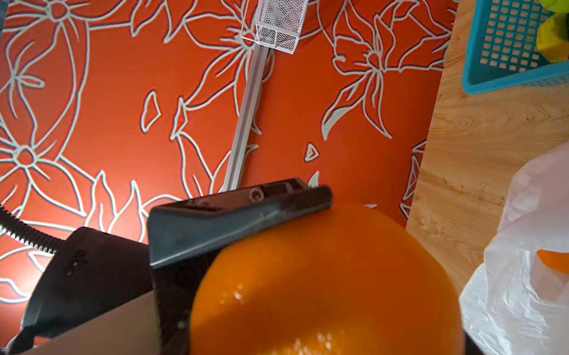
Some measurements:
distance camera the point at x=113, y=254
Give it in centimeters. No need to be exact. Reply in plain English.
The point at x=113, y=254 appears at a camera distance of 20 centimeters.
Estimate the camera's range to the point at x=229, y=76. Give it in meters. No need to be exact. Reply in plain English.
The distance from the camera to the point at x=229, y=76 is 0.70 meters.
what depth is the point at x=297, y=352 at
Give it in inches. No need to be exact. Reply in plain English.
In this image, the depth of the point at x=297, y=352 is roughly 3 inches.
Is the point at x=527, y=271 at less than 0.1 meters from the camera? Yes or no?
No
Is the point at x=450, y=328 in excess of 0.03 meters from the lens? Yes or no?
Yes
